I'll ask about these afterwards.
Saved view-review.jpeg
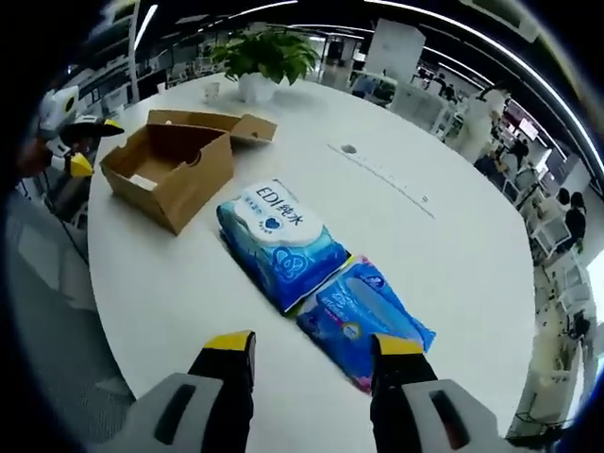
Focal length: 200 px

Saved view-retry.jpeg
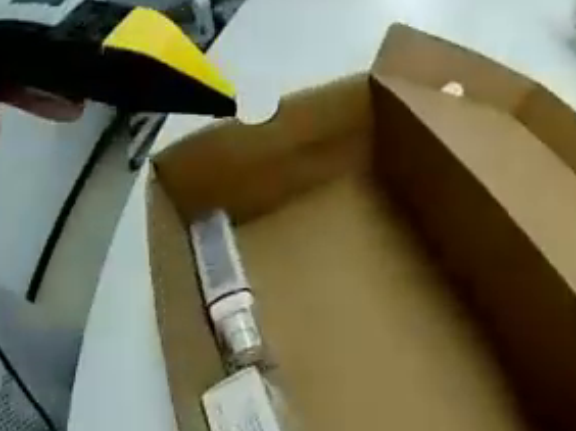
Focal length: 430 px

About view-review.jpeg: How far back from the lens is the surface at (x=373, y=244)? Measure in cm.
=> That's 28.9cm.
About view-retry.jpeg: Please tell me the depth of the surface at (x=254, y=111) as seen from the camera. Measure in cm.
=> 45.5cm from the camera.
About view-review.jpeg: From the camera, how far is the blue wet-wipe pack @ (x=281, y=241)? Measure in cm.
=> It's 18.8cm away.
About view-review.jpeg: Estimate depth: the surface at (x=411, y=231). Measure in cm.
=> Around 31.9cm.
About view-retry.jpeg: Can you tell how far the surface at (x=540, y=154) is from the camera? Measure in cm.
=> I'd say 27.7cm.
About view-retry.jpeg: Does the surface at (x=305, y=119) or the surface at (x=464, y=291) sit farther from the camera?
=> The surface at (x=305, y=119) is further away.
